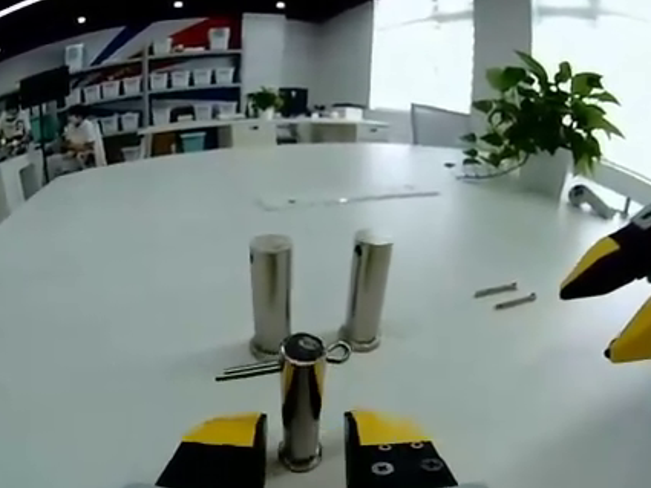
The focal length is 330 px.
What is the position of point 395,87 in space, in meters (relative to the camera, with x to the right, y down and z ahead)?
(0.937, -2.030, 3.807)

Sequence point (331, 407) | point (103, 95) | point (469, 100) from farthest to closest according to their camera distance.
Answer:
point (103, 95)
point (469, 100)
point (331, 407)

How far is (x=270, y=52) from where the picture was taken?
190.06 inches

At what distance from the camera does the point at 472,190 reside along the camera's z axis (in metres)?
0.59

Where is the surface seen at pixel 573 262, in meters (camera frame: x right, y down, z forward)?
(0.310, 0.014, 0.318)

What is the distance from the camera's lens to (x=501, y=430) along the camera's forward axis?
121mm

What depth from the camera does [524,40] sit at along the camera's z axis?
1.94 metres

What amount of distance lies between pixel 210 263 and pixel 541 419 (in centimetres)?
26.0

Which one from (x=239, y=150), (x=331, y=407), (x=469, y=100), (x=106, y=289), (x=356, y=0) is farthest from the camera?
(x=356, y=0)

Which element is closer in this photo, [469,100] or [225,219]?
[225,219]

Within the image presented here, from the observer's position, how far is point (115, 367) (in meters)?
0.14

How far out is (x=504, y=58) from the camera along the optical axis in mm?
2181

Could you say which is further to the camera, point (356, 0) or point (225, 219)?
point (356, 0)

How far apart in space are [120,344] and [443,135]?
1.74 m

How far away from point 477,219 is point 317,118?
320.2cm

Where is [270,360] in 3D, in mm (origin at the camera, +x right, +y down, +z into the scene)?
(-28, 61, 161)

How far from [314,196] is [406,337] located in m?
0.29

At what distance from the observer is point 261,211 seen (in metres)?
0.38

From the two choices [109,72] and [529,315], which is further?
[109,72]

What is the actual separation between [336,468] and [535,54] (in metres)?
3.02

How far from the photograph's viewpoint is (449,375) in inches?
6.20

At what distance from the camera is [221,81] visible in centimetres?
452.8

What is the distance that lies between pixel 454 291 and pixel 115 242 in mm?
323
